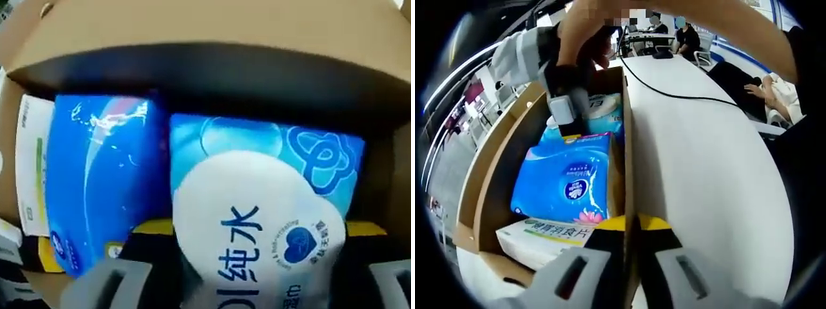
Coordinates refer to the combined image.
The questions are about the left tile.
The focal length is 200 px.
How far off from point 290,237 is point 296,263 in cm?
1.3

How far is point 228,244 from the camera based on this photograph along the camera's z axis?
0.07 m

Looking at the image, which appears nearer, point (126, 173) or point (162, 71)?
point (162, 71)

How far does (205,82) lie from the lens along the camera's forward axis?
2.82 inches

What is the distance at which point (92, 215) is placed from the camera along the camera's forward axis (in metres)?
0.09

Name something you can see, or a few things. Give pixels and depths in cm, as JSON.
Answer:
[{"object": "light-blue EDI wet-wipe pack", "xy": [260, 230], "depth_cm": 6.8}]

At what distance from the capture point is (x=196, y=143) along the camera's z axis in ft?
0.28

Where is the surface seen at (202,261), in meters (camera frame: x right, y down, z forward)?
(-0.003, 0.042, 0.070)

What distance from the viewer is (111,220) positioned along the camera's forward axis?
0.09m

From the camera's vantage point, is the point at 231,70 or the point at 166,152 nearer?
the point at 231,70

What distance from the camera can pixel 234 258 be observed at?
6.8 cm

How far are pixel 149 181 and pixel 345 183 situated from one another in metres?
0.09

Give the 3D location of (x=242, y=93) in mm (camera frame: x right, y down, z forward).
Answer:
(14, -24, 74)

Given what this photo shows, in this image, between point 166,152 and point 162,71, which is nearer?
point 162,71

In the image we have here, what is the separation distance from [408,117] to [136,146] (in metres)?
0.13

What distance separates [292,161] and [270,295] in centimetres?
5.9

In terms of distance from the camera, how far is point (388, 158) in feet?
0.21

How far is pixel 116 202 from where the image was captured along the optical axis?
0.286ft
